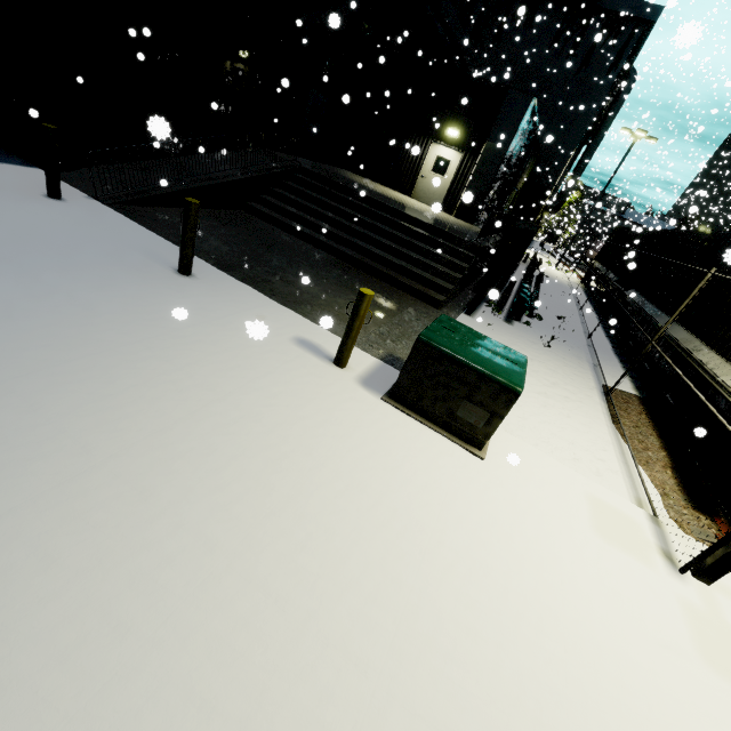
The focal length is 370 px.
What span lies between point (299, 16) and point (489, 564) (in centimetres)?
1729

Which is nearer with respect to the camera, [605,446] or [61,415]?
[61,415]

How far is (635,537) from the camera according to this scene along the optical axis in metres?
4.33

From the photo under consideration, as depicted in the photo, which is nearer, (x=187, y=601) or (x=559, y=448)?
(x=187, y=601)

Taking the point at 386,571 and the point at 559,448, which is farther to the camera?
the point at 559,448

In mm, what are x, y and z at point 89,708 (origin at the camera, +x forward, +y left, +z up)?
(1770, 1335, -1662)

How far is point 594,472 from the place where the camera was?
5.52m

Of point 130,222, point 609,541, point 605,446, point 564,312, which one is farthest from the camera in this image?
point 564,312

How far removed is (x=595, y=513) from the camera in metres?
4.42

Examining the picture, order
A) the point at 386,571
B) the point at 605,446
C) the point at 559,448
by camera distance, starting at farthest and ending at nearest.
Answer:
the point at 605,446
the point at 559,448
the point at 386,571

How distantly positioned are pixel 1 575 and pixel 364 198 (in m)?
11.8

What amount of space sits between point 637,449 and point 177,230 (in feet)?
32.7

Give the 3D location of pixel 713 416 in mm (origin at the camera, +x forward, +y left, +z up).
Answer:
(6527, -6211, -908)

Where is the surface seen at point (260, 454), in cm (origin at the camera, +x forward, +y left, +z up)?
(341, 98, -83)

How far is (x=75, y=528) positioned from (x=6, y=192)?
6910 mm

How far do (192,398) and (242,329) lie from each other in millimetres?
1655

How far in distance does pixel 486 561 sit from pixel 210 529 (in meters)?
2.37

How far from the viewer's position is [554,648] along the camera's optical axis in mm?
2834

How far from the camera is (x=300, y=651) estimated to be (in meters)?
2.25

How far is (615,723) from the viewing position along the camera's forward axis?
2.53 metres

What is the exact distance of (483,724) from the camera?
2.27 metres

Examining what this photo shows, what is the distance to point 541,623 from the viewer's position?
9.80 feet

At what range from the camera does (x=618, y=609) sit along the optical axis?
11.0ft
